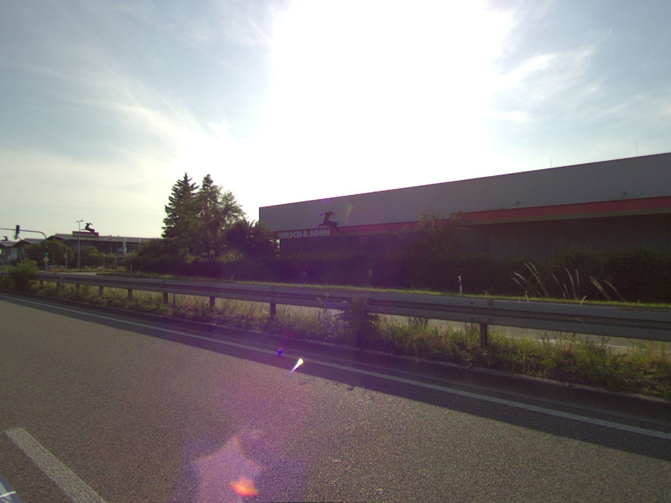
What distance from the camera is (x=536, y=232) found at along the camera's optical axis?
117 feet

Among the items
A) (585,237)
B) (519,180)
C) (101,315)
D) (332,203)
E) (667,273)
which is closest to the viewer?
(101,315)

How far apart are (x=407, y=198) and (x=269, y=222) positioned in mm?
20301

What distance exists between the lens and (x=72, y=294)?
13.4 meters

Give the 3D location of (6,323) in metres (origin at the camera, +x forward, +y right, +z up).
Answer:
(9.42, -7.83, -1.67)

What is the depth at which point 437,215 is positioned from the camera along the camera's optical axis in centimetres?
4069

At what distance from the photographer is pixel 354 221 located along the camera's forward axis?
1834 inches

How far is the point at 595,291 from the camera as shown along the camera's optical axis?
24339mm

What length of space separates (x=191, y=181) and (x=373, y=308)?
6755 cm

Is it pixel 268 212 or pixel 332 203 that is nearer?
pixel 332 203

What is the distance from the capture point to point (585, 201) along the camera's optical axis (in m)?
33.5

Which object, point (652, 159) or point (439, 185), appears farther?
point (439, 185)

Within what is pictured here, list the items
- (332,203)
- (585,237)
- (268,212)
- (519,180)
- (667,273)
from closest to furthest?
(667,273) < (585,237) < (519,180) < (332,203) < (268,212)

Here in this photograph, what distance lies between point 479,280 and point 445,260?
265 centimetres

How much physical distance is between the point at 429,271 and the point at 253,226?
21857 mm

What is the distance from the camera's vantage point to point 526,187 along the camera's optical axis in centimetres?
3596

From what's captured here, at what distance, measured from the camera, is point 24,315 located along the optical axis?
10.7m

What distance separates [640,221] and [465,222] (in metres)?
12.0

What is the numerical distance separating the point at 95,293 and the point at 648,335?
14526 millimetres

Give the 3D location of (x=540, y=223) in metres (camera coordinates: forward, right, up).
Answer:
(32.85, 15.42, 2.09)

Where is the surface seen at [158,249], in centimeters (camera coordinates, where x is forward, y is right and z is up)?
(6732, -2930, 39)

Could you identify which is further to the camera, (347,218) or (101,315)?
(347,218)

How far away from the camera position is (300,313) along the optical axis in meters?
11.3
